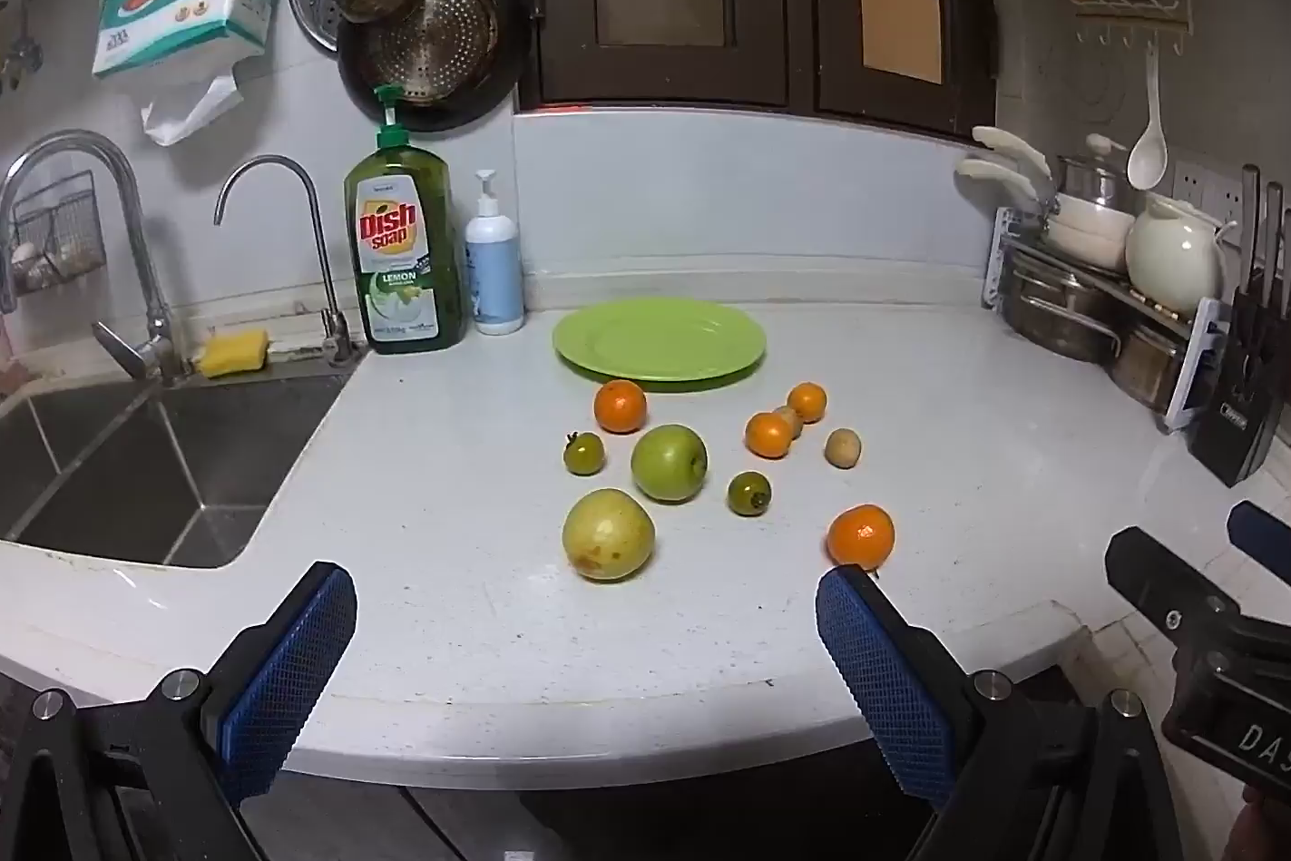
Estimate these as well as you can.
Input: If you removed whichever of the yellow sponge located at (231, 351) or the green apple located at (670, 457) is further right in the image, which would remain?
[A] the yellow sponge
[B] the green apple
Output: A
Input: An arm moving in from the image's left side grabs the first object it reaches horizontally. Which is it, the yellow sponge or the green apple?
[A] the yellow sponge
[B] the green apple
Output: A
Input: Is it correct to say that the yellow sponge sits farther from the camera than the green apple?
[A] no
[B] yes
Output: B
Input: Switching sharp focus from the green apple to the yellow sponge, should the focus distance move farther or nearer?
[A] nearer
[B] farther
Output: B
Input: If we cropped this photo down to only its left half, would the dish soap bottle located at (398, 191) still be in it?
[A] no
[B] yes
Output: B
